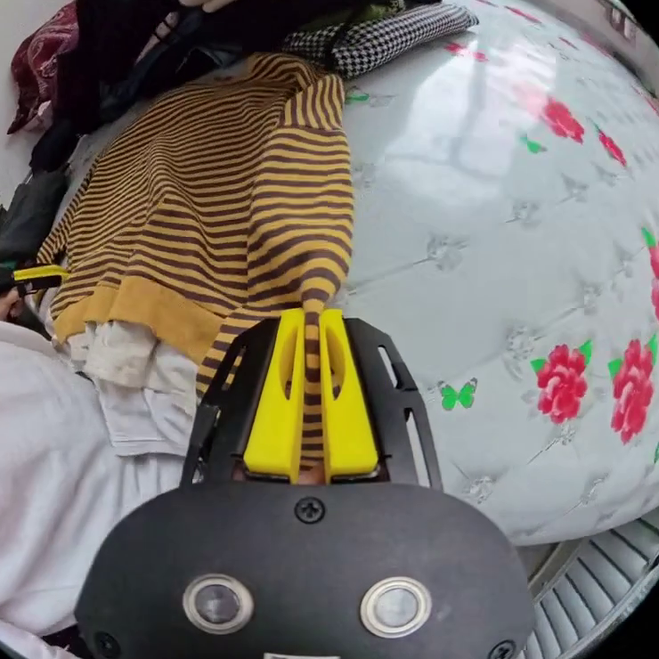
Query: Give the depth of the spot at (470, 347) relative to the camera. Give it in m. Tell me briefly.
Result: 0.169 meters from the camera.
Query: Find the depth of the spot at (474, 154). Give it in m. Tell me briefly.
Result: The depth is 0.177 meters.
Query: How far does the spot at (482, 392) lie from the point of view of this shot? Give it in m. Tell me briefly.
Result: It's roughly 0.164 meters from the lens.
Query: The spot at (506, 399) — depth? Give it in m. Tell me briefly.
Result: 0.160 meters from the camera.
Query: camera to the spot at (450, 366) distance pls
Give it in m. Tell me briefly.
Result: I'd estimate 0.170 meters.
